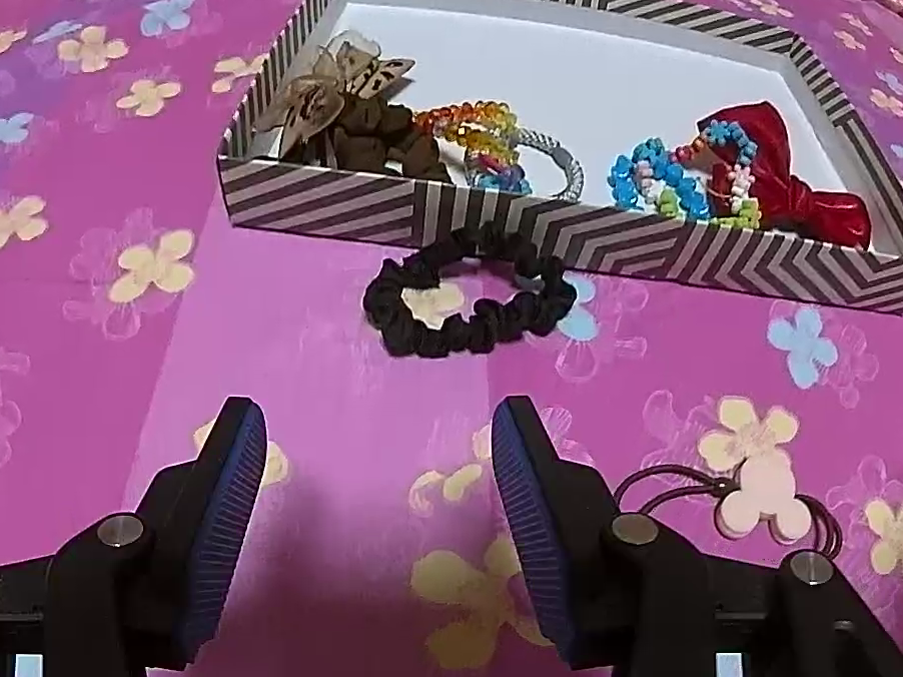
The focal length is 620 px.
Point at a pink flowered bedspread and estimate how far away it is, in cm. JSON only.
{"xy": [16, 315], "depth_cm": 22.0}
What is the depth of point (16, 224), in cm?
25.5
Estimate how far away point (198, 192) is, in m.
0.27
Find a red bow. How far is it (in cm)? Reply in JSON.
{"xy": [828, 216], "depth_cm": 23.4}
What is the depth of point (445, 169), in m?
0.25
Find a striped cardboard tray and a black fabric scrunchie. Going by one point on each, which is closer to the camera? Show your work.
Striped cardboard tray: at (266, 193), depth ~ 23.4 cm
Black fabric scrunchie: at (533, 310), depth ~ 21.1 cm
Comparison: 21.1 < 23.4
Answer: black fabric scrunchie
